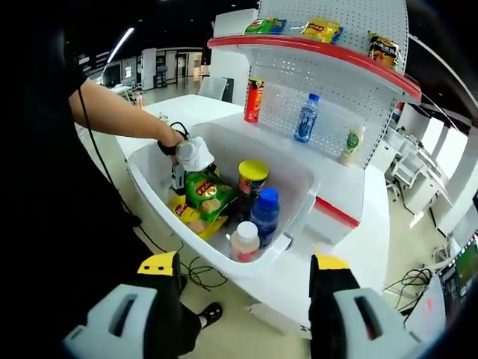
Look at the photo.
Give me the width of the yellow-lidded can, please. about 6 cm
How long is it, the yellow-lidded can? about 9 cm
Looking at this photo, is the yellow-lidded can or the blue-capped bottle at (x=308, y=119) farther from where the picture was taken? the blue-capped bottle
